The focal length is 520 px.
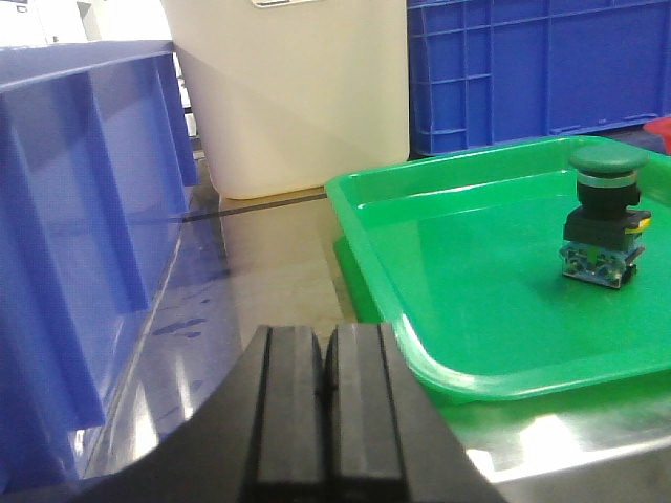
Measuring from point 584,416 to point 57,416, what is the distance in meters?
0.212

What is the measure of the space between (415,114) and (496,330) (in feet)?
1.200

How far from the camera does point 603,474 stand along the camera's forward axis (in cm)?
19.0

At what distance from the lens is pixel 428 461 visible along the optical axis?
2.89 inches

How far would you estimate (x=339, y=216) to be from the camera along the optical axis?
0.382 m

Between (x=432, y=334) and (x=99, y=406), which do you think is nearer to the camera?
(x=99, y=406)

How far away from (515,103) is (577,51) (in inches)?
3.15

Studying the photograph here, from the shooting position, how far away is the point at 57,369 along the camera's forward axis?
214 millimetres

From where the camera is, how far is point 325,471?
0.074m

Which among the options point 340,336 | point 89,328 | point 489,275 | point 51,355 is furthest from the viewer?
point 489,275

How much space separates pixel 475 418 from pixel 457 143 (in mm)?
409

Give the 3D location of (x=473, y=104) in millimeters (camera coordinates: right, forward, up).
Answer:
(160, 555, 134)

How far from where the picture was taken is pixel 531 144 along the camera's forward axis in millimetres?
480

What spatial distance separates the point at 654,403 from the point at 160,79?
44.8 centimetres

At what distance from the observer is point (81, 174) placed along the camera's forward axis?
265 mm

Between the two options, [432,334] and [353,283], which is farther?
[353,283]

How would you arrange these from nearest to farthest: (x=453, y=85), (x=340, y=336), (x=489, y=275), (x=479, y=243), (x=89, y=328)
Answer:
(x=340, y=336) → (x=89, y=328) → (x=489, y=275) → (x=479, y=243) → (x=453, y=85)

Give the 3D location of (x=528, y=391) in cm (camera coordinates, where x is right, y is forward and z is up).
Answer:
(7.8, 19.8, -6.2)

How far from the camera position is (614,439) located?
0.196m

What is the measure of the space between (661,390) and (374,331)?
171 mm

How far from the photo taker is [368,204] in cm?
47.0

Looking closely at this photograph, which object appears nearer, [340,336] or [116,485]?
[116,485]

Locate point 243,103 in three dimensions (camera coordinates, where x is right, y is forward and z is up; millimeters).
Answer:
(-78, 503, 122)
